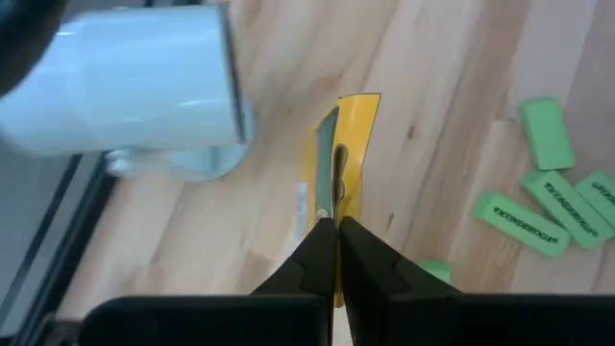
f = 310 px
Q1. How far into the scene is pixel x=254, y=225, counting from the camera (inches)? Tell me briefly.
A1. Pixel x=254, y=225 has a depth from the camera of 11.7 inches.

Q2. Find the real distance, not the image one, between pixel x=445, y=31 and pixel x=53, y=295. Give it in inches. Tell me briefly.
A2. The vector from pixel x=445, y=31 to pixel x=53, y=295 has a length of 19.5 inches.

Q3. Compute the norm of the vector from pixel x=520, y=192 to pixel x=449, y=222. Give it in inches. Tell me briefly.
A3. The straight-line distance between pixel x=520, y=192 and pixel x=449, y=222 is 2.2 inches.

